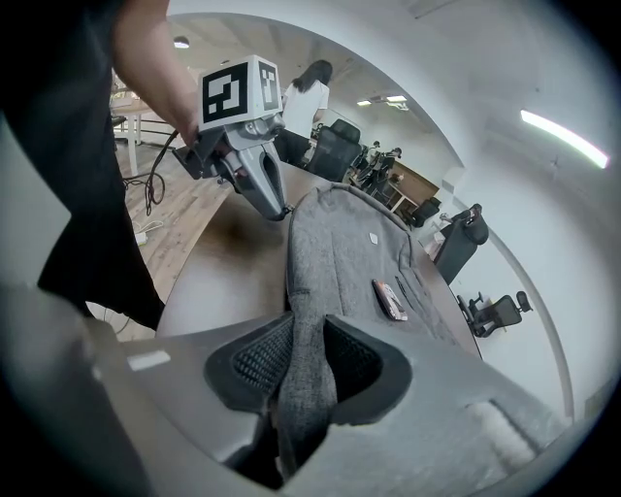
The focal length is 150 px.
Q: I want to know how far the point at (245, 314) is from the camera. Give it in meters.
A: Approximately 0.139 m
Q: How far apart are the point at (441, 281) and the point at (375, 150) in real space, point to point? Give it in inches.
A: Approximately 200.7 in
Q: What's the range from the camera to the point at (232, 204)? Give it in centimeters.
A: Approximately 23.9 cm
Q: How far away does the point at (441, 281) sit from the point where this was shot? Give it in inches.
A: Approximately 18.0 in
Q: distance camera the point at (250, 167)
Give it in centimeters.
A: Approximately 14.8 cm
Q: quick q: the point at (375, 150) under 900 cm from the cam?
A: Yep
